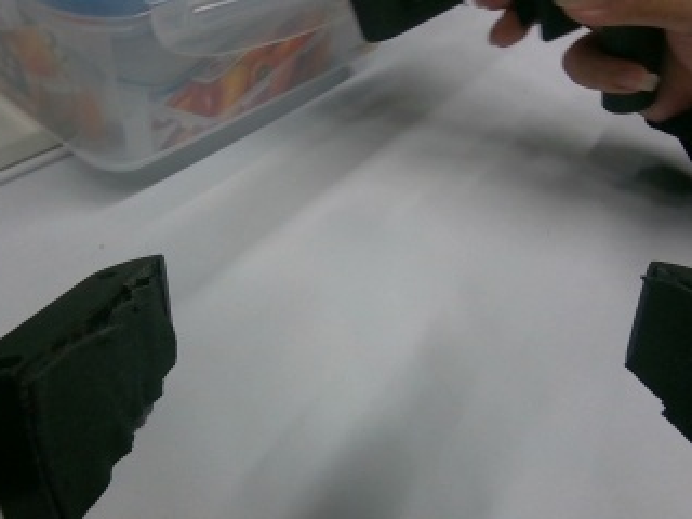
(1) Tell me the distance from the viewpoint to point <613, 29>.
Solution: The estimated depth of point <613, 29> from the camera is 198 millimetres.
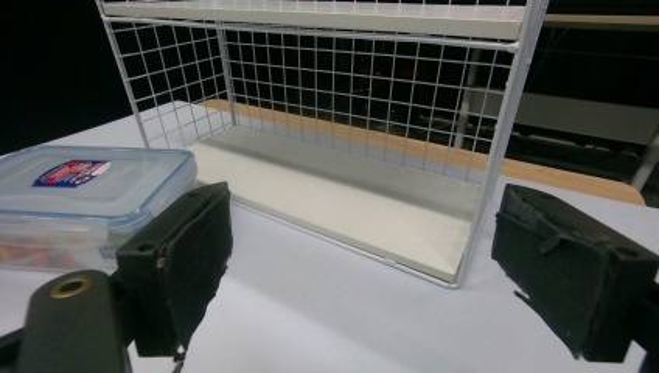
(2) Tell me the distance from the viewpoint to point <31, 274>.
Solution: The estimated depth of point <31, 274> from the camera is 295 millimetres.
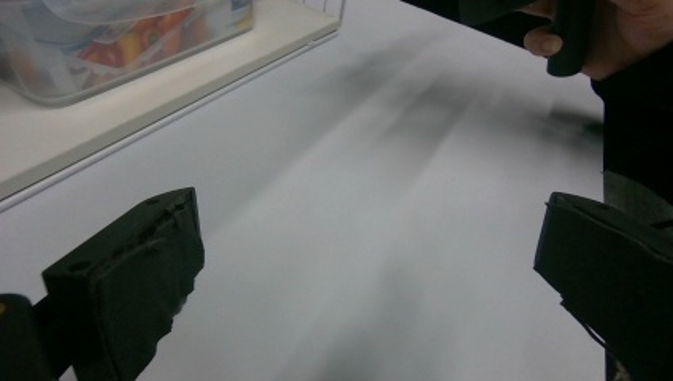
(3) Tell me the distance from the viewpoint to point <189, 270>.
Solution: The estimated depth of point <189, 270> from the camera is 83 millimetres.
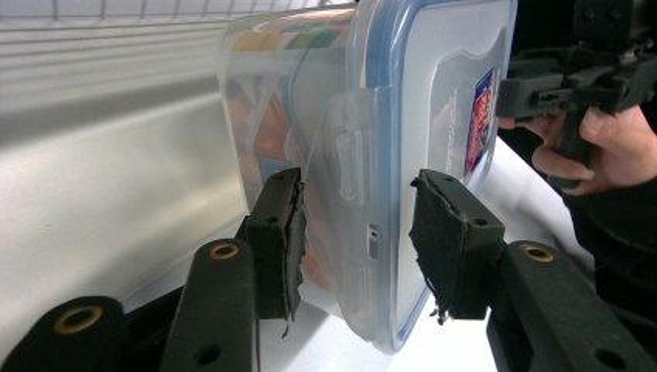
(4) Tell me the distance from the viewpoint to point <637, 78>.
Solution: The estimated depth of point <637, 78> from the camera is 203 millimetres.
